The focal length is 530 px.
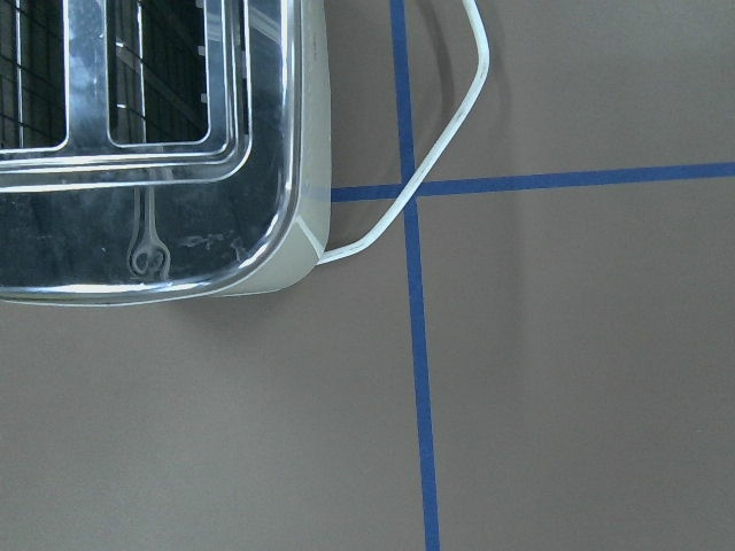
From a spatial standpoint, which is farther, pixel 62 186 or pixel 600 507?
pixel 600 507

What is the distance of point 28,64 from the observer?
232mm

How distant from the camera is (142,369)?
0.38 m

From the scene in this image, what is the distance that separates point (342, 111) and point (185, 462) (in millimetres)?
272

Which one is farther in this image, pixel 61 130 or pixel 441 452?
pixel 441 452

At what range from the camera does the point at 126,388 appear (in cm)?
37.8

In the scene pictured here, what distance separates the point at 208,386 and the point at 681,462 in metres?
0.34

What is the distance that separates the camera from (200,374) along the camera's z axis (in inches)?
14.86

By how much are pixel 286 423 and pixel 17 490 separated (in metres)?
0.20

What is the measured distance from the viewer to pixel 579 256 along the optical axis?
374mm

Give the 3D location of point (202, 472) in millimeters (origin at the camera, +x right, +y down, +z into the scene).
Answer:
(-116, 138, 376)

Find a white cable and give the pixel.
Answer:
(442, 138)

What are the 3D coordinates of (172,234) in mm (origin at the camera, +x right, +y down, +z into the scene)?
(-70, -16, 193)

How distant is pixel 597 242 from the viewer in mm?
374

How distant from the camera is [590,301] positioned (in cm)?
37.3

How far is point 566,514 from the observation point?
0.37m

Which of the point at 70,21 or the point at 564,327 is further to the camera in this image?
the point at 564,327

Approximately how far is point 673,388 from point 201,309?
33.6 centimetres
